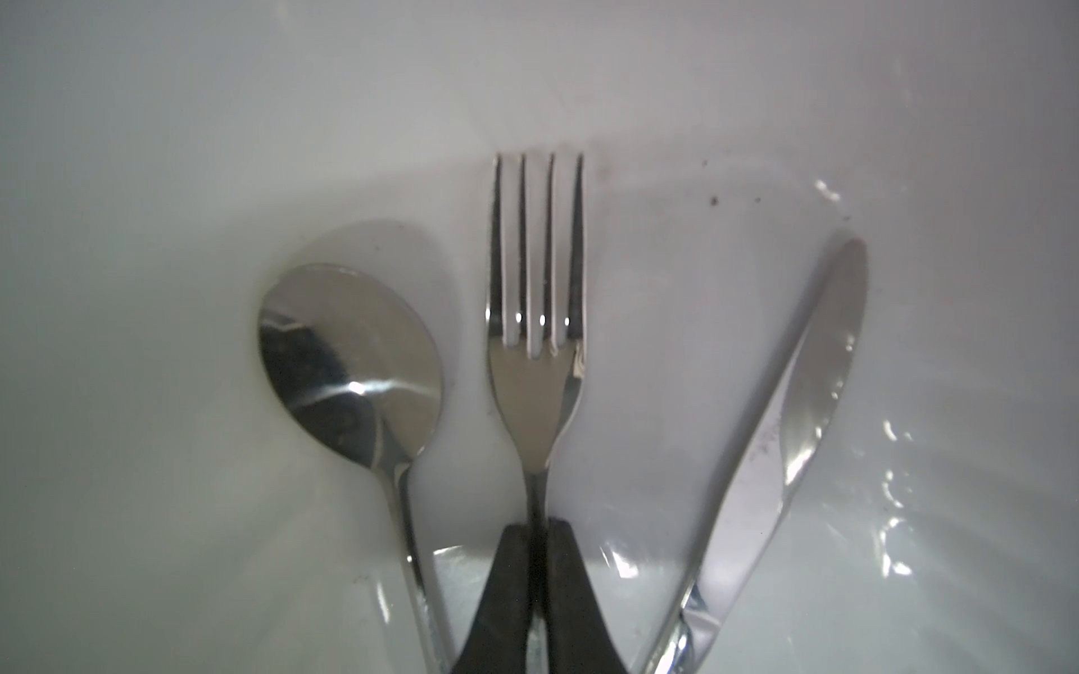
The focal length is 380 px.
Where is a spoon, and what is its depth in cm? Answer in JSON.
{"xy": [346, 345], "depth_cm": 7.9}
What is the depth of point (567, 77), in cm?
7.8
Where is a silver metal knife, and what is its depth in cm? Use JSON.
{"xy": [799, 410], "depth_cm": 8.8}
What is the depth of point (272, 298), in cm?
8.1
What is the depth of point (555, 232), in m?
0.080
